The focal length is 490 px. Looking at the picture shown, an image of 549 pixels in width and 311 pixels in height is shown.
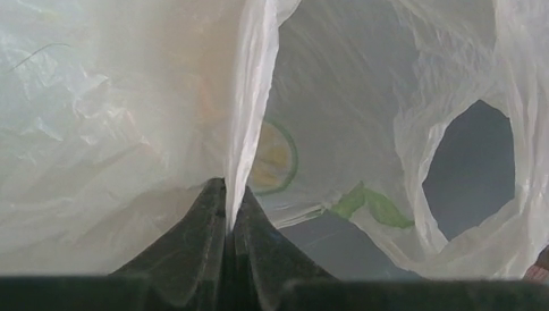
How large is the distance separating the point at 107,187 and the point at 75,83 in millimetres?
66

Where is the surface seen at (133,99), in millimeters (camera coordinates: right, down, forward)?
(-88, -35, 299)

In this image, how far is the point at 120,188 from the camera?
11.72 inches

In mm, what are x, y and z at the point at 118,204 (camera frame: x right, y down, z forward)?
(-97, 30, 298)

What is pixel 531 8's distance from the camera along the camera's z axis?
0.20 m

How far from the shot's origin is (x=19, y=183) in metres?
0.28

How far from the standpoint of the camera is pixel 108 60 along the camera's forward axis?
0.29 metres

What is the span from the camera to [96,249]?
0.970 feet

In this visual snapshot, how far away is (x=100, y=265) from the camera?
29.6 centimetres

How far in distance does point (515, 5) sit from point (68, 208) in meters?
0.25

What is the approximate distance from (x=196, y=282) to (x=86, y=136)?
238mm

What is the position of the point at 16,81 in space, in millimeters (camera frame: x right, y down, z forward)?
(-146, -42, 265)

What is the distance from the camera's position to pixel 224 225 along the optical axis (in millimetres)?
107

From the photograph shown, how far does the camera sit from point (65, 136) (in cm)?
28.1

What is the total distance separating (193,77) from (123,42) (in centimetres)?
4.9

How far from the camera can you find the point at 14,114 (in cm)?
26.7
